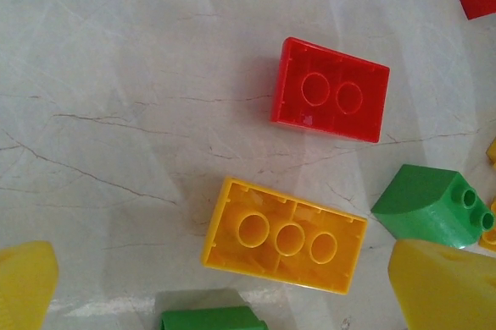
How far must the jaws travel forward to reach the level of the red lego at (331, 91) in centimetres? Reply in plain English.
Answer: The red lego at (331, 91): 5.7 cm.
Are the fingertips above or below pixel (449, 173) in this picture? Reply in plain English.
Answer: In the picture, the fingertips are below pixel (449, 173).
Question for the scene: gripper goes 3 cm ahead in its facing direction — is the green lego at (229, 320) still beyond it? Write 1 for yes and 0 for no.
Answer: 0
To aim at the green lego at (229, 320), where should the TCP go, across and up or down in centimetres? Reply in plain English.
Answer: Translate 0.3 cm to the right and 5.2 cm down.
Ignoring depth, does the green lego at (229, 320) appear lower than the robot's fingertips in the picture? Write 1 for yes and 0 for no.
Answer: 1.
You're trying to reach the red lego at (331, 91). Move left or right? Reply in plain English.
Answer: I'm going with right.
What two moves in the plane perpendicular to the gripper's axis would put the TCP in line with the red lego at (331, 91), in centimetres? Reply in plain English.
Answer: To line the gripper up with the red lego at (331, 91) in its own frame, it should move 4.3 cm to the right and 3.0 cm up.
